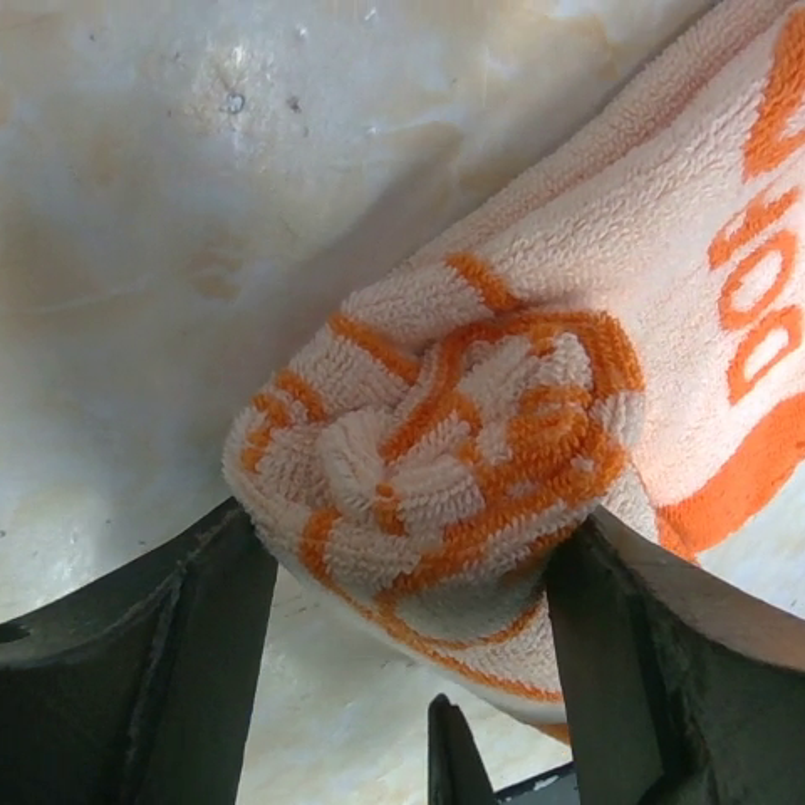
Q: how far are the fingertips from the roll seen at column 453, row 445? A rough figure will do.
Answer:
approximately 3 centimeters
